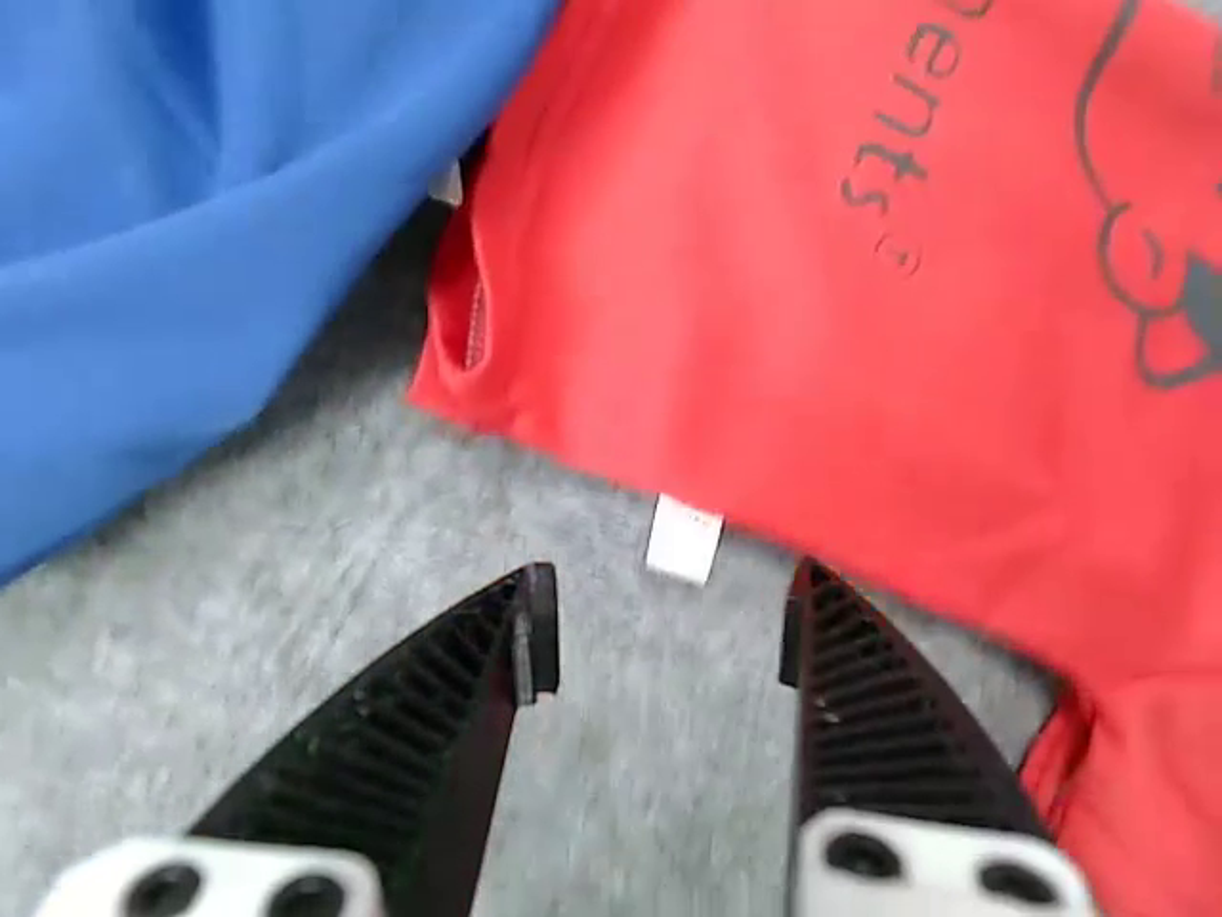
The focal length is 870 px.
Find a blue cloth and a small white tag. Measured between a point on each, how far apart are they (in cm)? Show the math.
Blue cloth: at (214, 157), depth ≈ 14.8 cm
Small white tag: at (684, 535), depth ≈ 20.9 cm
Gap in the image plane ≈ 11.2 cm
Depth gap = 20.9 - 14.8 = 6.1 cm
Total distance = sqrt(gap in the image plane^2 + depth gap^2) = sqrt(11.2^2 + 6.1^2) = 12.8 cm
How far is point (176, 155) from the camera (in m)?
0.147
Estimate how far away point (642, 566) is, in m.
0.209
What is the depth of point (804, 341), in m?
0.186
